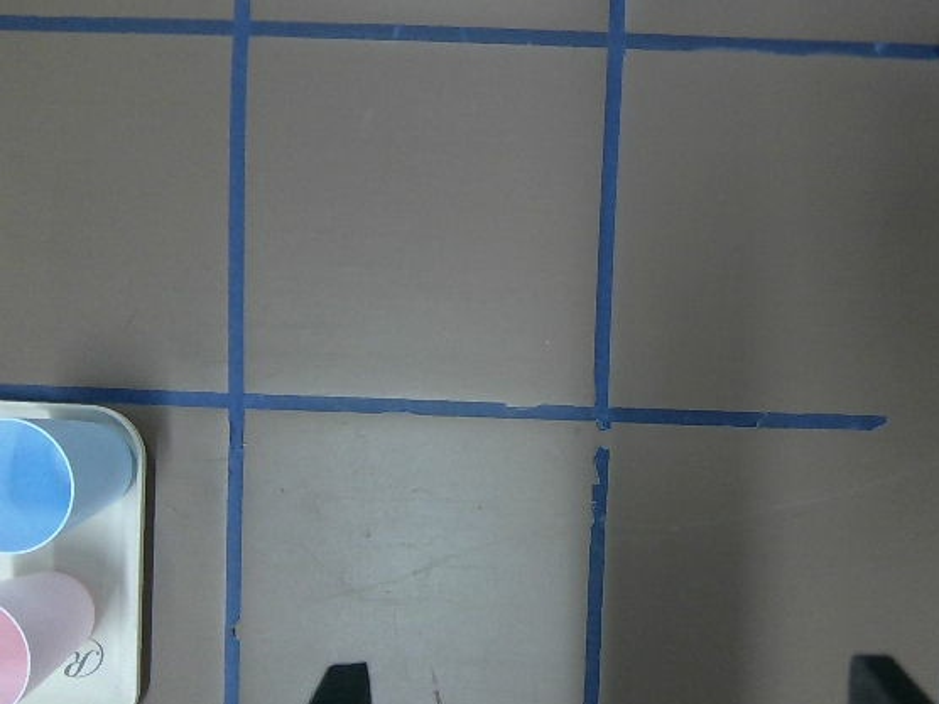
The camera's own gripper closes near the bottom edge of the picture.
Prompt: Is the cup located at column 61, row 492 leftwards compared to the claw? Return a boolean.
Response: True

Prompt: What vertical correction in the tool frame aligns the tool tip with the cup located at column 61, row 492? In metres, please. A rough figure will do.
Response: The gripper's vertical error to the cup located at column 61, row 492, expressed in its own frame, is 0.04m down.

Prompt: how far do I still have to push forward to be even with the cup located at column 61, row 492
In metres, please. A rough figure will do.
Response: Depth-wise, along the approach, the cup located at column 61, row 492 lies in front of the fingers by 0.31m.

